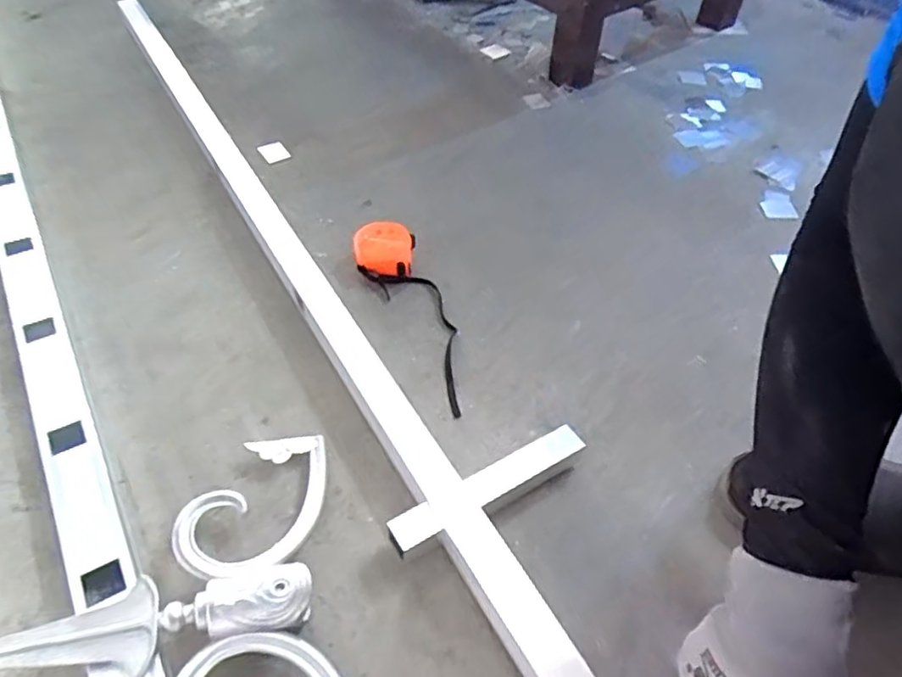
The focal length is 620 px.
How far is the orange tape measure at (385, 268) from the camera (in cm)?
64.3
